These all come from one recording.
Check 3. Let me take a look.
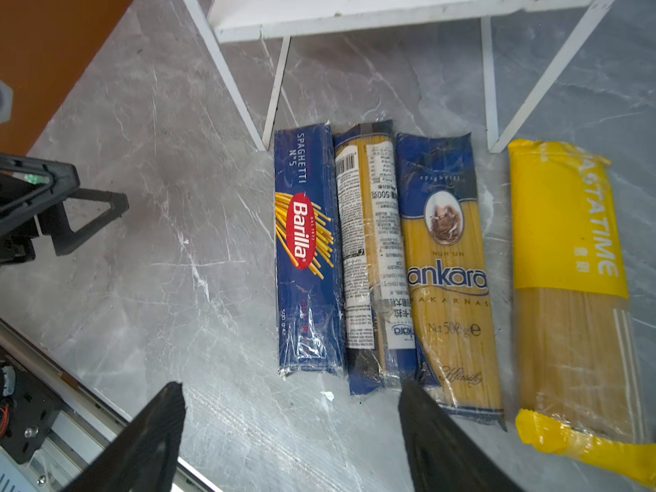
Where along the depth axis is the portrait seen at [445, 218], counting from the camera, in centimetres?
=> 29.5 cm
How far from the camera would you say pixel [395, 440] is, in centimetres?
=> 27.1 cm
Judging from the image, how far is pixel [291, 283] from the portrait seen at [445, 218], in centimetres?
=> 16.7 cm
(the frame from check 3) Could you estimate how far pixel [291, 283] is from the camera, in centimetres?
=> 27.8 cm
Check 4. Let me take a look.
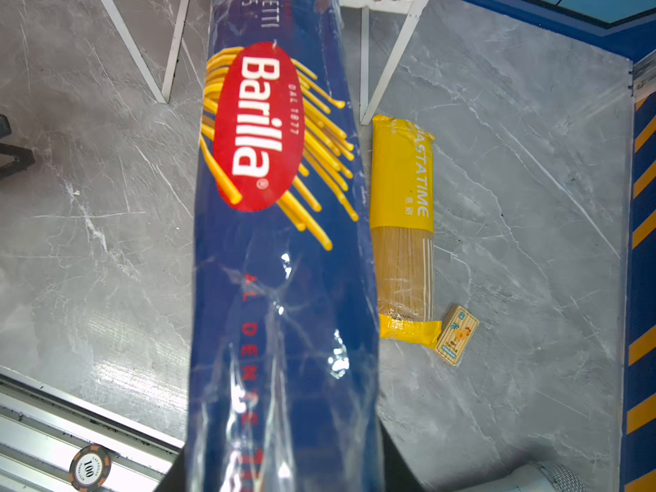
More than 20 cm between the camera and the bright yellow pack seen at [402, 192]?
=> Yes
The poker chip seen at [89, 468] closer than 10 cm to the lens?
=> No
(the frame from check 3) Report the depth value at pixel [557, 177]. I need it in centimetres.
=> 29.6 cm
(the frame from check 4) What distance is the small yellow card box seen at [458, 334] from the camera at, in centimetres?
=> 34.8 cm
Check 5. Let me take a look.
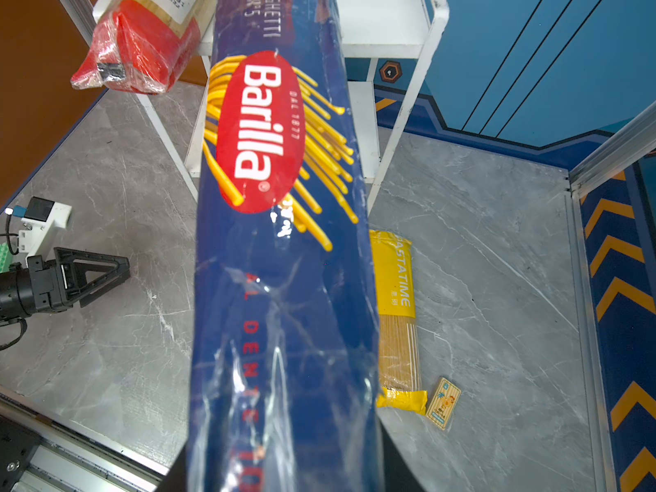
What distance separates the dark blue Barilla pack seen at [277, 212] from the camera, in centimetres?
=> 7.2 cm
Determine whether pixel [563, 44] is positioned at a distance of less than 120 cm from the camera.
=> Yes
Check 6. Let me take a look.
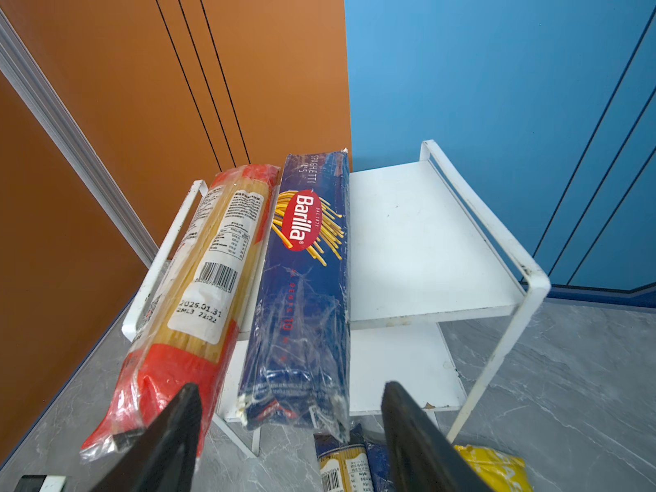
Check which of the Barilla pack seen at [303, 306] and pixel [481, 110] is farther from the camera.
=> Pixel [481, 110]
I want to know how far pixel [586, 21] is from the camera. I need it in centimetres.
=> 33.8 cm
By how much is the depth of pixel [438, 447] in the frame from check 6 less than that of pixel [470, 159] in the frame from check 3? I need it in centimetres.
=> 24.8 cm
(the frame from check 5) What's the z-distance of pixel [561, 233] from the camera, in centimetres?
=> 59.0 cm
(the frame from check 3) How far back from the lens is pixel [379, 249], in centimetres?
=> 28.4 cm
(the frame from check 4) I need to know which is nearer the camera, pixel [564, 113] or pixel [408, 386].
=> Pixel [408, 386]
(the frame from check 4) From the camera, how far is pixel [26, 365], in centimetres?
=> 27.4 cm
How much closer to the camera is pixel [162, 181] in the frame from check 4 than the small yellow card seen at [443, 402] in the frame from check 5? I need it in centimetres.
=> 9.8 cm
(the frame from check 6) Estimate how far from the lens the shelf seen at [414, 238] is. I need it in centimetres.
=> 26.0 cm
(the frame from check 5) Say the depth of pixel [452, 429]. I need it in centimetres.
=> 43.6 cm
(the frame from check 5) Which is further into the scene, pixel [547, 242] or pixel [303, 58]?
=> Pixel [547, 242]
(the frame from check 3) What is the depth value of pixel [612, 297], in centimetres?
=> 25.6 cm
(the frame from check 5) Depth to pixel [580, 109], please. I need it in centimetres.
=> 57.3 cm
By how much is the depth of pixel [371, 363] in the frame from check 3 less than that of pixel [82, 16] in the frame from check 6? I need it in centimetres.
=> 14.3 cm
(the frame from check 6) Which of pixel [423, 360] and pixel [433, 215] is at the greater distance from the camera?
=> Pixel [423, 360]
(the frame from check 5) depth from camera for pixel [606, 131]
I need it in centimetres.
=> 59.8 cm
